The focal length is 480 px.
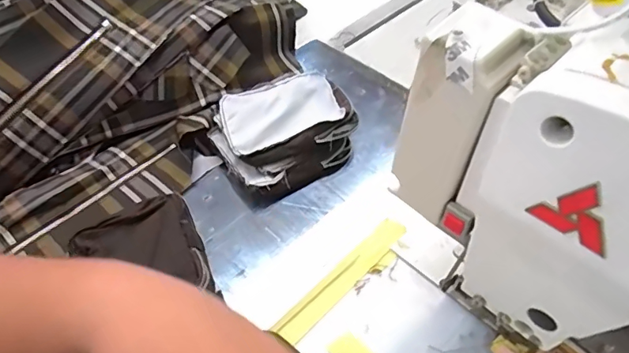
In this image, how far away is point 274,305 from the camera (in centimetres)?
41.2

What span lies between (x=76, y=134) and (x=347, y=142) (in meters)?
0.294

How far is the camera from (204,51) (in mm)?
559

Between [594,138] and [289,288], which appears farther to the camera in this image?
[289,288]

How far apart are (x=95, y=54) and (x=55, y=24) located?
54mm

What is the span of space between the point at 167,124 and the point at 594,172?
17.97 inches

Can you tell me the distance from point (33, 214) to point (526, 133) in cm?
44.3

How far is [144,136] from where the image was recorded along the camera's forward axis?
0.546 m

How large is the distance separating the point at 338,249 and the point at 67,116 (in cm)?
31.3

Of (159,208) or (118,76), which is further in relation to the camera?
(118,76)

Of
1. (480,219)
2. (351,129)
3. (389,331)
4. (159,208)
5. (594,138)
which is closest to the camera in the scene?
(594,138)

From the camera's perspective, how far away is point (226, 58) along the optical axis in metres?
0.560

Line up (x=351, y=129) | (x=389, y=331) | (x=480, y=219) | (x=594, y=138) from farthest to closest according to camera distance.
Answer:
1. (x=351, y=129)
2. (x=389, y=331)
3. (x=480, y=219)
4. (x=594, y=138)

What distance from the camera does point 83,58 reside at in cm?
50.2

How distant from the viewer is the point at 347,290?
426mm

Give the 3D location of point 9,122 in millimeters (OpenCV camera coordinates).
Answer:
(-307, -55, 470)

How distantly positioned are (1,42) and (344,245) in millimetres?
416

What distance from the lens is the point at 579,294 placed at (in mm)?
265

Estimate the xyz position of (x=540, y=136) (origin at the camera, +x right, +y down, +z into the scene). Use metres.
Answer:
(0.102, -0.018, 0.224)

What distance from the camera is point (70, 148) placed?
0.513m

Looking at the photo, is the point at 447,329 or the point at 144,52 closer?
the point at 447,329

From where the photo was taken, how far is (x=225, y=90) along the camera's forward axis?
0.561 metres

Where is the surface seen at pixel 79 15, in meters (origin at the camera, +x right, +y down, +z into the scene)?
(-0.262, -0.179, 0.524)
